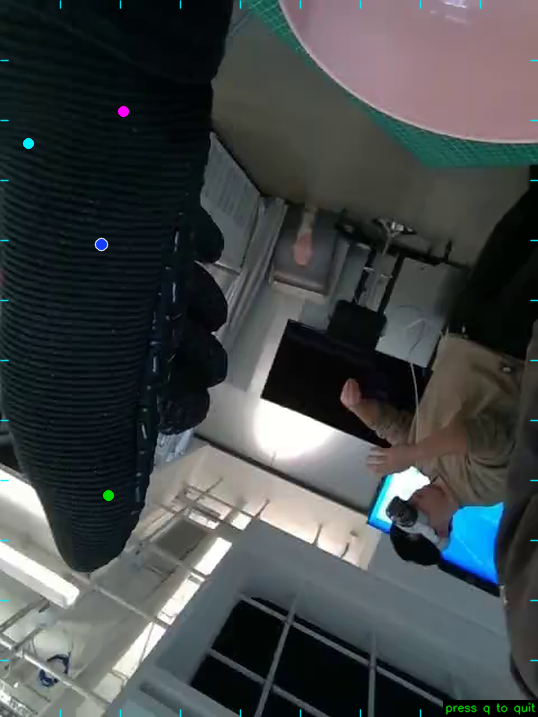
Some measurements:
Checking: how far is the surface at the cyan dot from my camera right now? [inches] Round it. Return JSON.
{"result_in": 3}
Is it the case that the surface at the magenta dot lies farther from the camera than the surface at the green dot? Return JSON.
{"result": false}
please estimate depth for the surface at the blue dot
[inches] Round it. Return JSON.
{"result_in": 3}
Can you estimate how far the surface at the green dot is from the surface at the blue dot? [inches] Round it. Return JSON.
{"result_in": 2}
